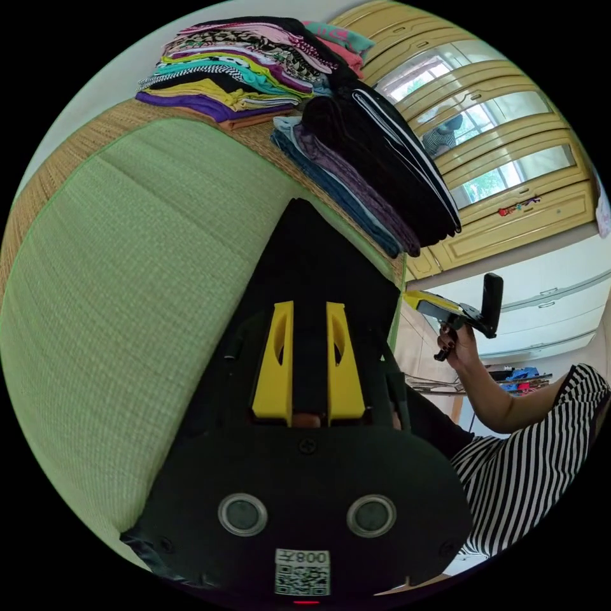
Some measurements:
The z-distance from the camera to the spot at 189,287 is 19.4 centimetres.
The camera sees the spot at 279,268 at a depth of 26.8 centimetres.
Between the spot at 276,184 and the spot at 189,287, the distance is 26.0 centimetres.
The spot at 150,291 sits 16.5 centimetres from the camera.
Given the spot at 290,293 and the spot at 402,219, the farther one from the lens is the spot at 402,219.
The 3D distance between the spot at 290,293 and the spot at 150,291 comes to 19.4 centimetres.
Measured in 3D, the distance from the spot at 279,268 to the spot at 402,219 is 33.7 centimetres.
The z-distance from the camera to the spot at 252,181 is 27.1 centimetres.
